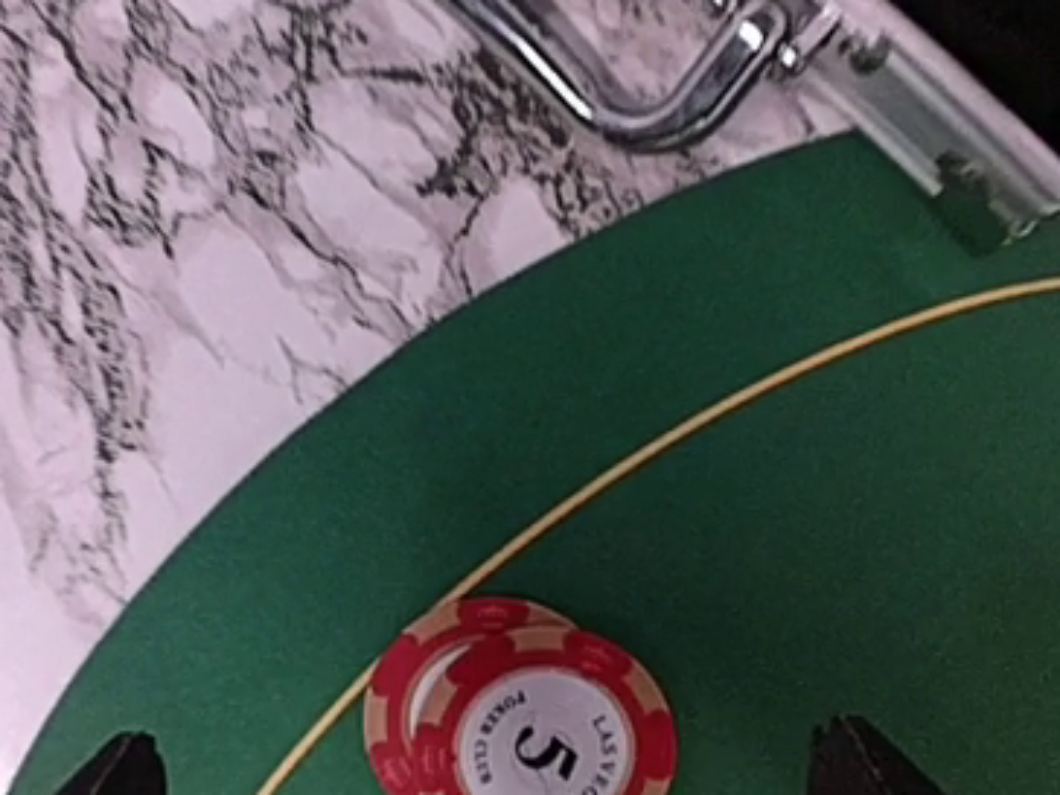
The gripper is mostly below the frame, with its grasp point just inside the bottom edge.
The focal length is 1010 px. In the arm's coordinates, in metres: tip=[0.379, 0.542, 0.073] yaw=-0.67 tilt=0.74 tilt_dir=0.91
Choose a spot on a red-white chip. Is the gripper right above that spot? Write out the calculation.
Red-white chip: pixel (546, 744)
Where the gripper would land: (491, 724)
Offset right in the picture: about 0.008 m
Offset up in the picture: about -0.004 m
Picture right, in the arm's axes = (cos(yaw), sin(yaw)) = (cos(-0.67), sin(-0.67)) = (0.784, -0.621)
Picture up, in the arm's axes = (-sin(yaw), cos(yaw)) = (0.621, 0.784)
Move = offset right * picture right + offset up * picture up = 0.008 * (0.784, -0.621) + (-0.004) * (0.621, 0.784) = (0.004, -0.008) m
New position = tip + move = (0.379, 0.542) + (0.004, -0.008) = (0.383, 0.534) m
Distance to move = sqrt(0.004^2 + (-0.008)^2) = 0.009 m
Lined up (within 0.02 m)? 0.009 < 0.02, so yes
